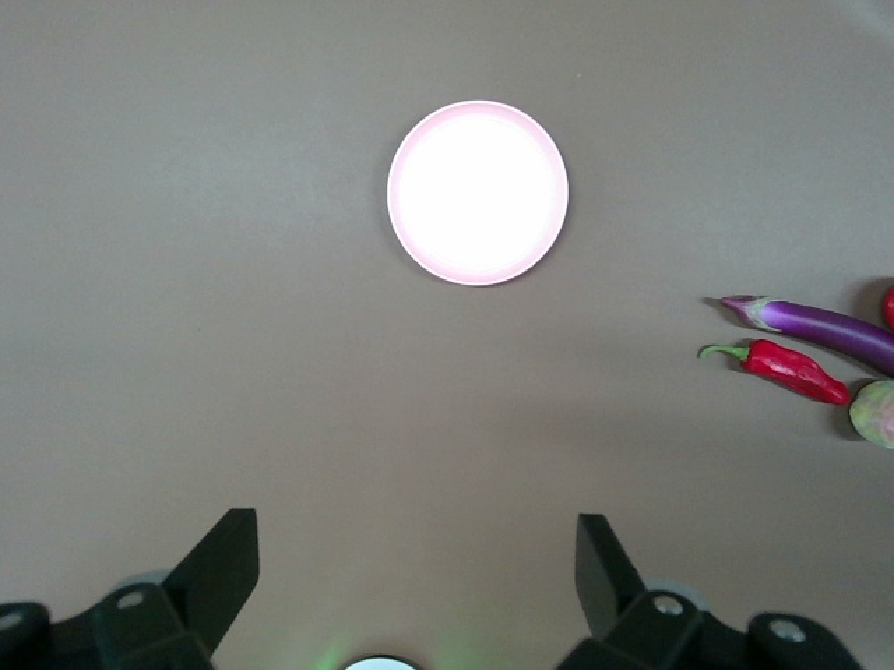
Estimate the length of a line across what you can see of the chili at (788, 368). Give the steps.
Actual size ≈ 14.4 cm
Edges: (728, 346), (847, 390)
Size in pixels = √((847 - 728)² + (390 - 346)²) = 127 px
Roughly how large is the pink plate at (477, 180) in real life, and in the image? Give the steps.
Actual size ≈ 19.8 cm
Edges: (477, 101), (477, 284)
Size in pixels = 284 - 101 = 183 px
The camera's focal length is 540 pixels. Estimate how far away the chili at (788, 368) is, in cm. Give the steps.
Distance = focal length · actual size / size in pixels = 540 · 14.4 / 127 = 61.2 cm
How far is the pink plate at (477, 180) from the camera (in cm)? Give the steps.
Distance = focal length · actual size / size in pixels = 540 · 19.8 / 183 = 58.4 cm
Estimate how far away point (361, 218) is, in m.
0.626
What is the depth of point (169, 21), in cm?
59.8
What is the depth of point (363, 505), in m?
0.679
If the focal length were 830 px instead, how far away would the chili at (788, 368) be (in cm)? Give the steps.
Distance = focal length · actual size / size in pixels = 830 · 14.4 / 127 = 94.1 cm
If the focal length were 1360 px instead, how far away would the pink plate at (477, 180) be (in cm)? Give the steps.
Distance = focal length · actual size / size in pixels = 1360 · 19.8 / 183 = 147.1 cm
